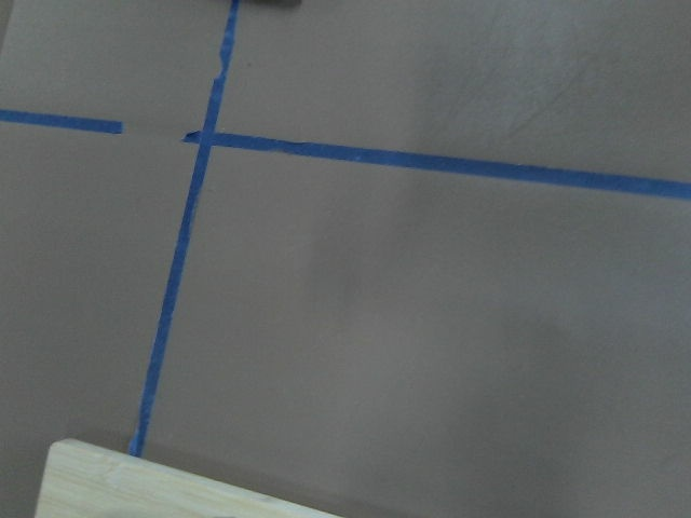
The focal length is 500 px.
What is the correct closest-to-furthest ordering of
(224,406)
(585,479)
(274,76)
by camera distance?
1. (585,479)
2. (224,406)
3. (274,76)

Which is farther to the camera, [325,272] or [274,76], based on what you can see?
[274,76]

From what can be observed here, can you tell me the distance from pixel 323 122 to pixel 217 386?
192mm

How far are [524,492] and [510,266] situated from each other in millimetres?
129

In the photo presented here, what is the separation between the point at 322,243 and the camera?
330 millimetres

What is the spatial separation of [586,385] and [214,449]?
0.234 meters

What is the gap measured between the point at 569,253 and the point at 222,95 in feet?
0.849

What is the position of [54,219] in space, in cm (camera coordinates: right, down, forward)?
(-22.5, -2.9, 38.3)

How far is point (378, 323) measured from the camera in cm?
31.4

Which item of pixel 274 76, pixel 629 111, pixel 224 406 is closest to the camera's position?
pixel 629 111

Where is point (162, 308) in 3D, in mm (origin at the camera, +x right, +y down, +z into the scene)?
(-130, 36, 351)

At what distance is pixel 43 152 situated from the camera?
1.293 ft

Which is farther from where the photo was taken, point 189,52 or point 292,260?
point 189,52

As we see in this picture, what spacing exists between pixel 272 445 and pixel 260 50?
10.78 inches

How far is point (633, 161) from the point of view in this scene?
0.960ft

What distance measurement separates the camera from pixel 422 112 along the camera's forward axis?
1.070 feet

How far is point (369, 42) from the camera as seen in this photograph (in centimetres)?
34.2

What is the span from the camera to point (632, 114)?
0.296 m

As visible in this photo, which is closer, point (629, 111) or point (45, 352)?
point (629, 111)

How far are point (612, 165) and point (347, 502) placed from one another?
0.257 metres

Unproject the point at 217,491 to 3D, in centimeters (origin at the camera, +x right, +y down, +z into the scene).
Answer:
(-8.0, 14.5, 30.9)

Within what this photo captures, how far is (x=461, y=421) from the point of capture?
295 mm

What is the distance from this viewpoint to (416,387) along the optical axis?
30.3cm
